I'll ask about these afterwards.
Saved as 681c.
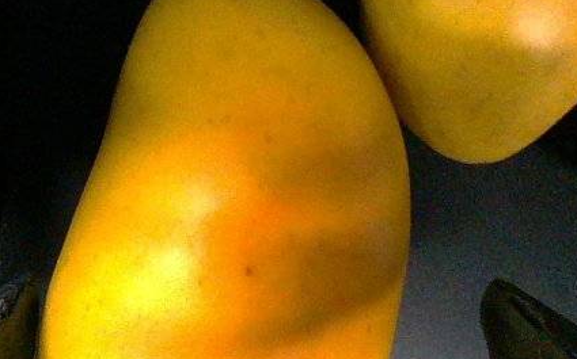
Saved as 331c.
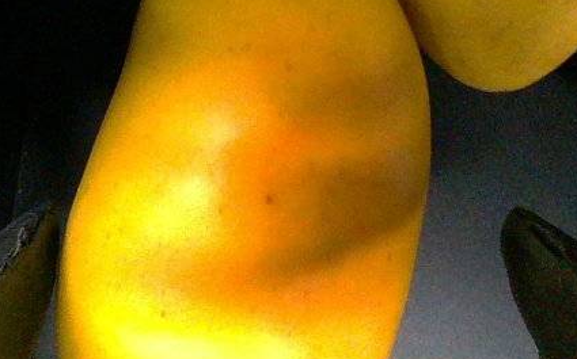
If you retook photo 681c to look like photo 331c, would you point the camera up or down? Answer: Down
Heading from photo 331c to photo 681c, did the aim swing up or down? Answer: Up
